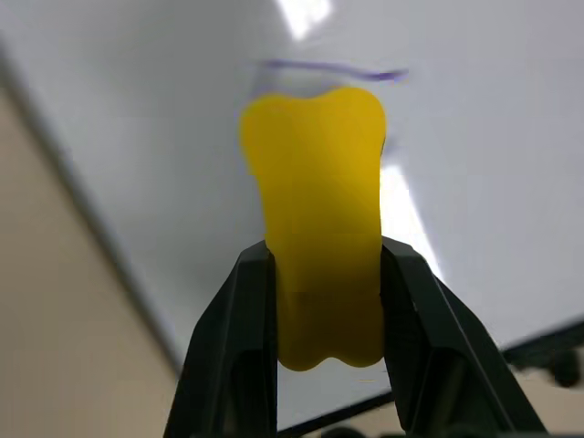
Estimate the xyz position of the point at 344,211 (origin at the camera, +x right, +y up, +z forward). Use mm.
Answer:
(12, 2, 79)

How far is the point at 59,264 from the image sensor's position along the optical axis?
0.386 feet

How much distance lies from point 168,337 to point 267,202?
0.075 meters

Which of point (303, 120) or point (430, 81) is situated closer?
point (303, 120)

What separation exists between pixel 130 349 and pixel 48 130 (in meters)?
0.077

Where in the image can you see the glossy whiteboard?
(164, 118)

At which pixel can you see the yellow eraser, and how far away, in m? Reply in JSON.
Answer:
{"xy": [318, 219], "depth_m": 0.079}

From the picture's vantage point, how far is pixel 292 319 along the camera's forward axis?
3.21 inches

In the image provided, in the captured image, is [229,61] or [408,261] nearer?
[408,261]

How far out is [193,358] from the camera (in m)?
0.061

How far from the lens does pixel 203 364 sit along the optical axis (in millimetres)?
60

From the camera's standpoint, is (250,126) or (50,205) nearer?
(250,126)

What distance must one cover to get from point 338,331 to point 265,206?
0.107 feet

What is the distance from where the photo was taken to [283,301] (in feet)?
0.267

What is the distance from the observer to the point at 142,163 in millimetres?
111

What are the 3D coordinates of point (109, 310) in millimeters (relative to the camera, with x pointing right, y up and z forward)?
(-61, -32, 123)

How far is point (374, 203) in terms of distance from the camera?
80 mm

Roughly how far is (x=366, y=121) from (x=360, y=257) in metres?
0.030

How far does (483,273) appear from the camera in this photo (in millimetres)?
119
